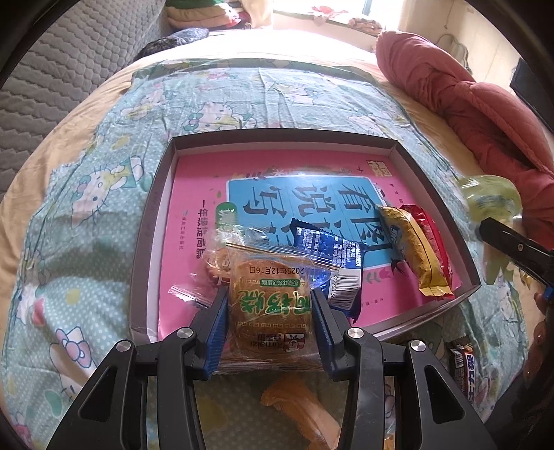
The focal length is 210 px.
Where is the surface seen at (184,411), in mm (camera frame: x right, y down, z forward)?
(-25, 48, 41)

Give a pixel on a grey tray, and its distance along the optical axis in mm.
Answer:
(152, 222), 158 mm

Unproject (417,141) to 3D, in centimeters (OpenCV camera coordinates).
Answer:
(29.4, -19.4, 32.9)

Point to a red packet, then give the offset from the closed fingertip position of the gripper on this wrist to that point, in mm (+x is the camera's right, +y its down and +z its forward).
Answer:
(436, 239), offset (156, -33, 29)

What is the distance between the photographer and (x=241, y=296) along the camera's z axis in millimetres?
101

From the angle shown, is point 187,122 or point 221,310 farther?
point 187,122

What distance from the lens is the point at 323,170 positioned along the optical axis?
0.232m

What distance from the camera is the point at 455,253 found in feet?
0.559

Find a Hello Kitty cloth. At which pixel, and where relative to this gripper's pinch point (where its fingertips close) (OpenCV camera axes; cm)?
(104, 180), offset (-20.4, -10.4, 6.3)

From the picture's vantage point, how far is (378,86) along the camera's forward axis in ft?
1.526

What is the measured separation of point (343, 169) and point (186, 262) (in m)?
0.200

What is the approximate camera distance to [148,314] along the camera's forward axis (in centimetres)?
12.2

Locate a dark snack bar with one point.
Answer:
(464, 360)

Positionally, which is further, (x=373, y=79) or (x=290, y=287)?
(x=373, y=79)

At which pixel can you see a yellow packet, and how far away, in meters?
[416, 253], 0.146 meters

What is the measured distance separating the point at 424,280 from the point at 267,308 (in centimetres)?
12.1

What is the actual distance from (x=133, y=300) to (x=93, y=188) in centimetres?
17.3

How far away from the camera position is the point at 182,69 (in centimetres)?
38.4

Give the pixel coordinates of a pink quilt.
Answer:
(467, 104)

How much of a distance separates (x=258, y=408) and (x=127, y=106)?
0.501 meters

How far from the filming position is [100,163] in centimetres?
21.0

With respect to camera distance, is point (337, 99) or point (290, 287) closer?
point (290, 287)

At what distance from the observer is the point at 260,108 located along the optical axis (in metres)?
0.300
